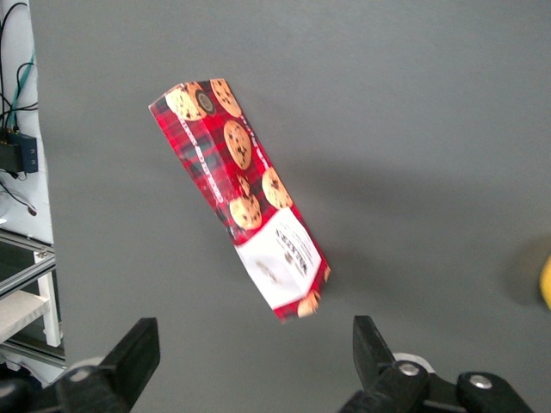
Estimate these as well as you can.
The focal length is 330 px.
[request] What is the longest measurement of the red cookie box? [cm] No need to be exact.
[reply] Approximately 24 centimeters
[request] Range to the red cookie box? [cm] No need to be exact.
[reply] Approximately 30 centimeters
